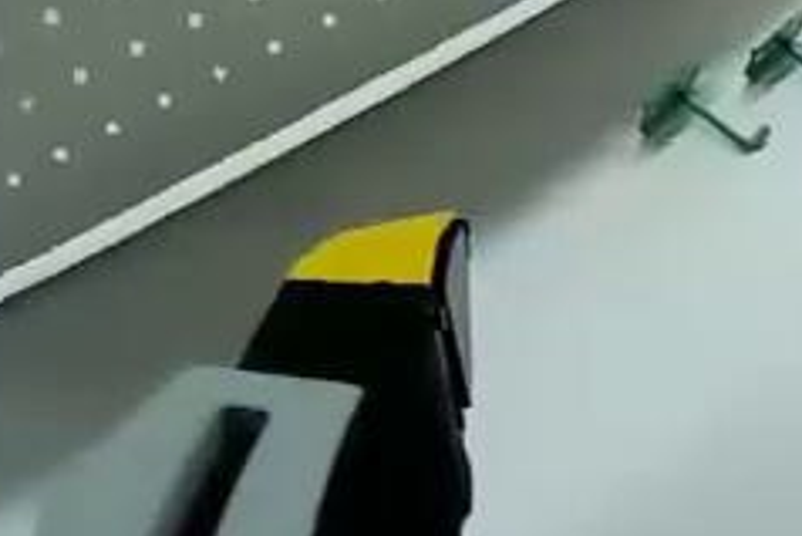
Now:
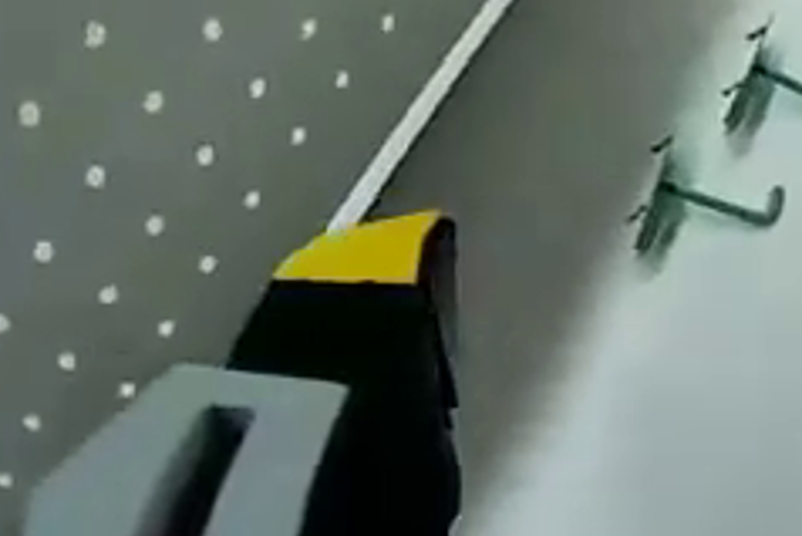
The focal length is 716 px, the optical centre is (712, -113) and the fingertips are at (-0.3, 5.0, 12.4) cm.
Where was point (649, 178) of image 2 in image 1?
[667, 82]
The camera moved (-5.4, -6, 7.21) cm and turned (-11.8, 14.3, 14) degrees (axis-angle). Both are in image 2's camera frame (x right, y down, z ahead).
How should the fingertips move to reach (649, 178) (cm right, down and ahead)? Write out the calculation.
Match in image 1: (667, 82)
Lens distortion: large, but it mostly cancels out here
Corrected for the turn = (667, 82) rotated by (11.8, -14.3, -14) degrees = (519, -38)
Parallax in y = -38 - 178 = -216 px
Pixels from centre = -38 - (-113) = 75 px
Depth = (focal length * move down - pixels from centre * move ahead) / parallax = (716 * (-6) - 75 * 7.21) / (-216) = (-4296 - 540.75) / (-216) = -4836.75 / (-216) = 22.4 cm
Right of the camera: about -2.1 cm
Down from the camera: about 9.7 cm
Offset = (right, down, depth) - fingertips = (-2.1, 9.7, 22.4) - (-0.3, 5.0, 12.4) = (-1.8, 4.7, 10.0) cm
If I closed now, would that point be between the fingertips? no
